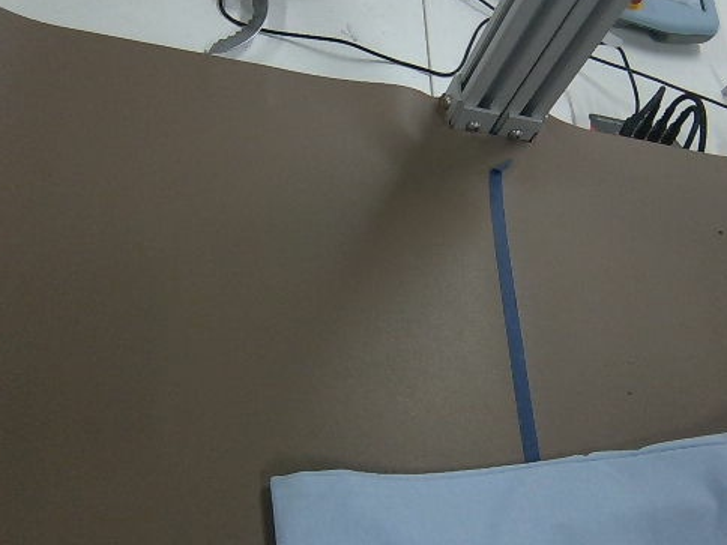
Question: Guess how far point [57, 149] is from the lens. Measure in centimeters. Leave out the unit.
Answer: 40.0

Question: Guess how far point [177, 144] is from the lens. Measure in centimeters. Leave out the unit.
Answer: 42.6

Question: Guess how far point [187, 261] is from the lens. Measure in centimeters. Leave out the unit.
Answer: 38.9

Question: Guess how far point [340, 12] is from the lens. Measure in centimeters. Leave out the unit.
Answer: 68.5

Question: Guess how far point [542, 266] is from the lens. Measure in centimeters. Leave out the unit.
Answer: 45.9

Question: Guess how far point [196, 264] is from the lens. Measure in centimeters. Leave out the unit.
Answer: 39.0

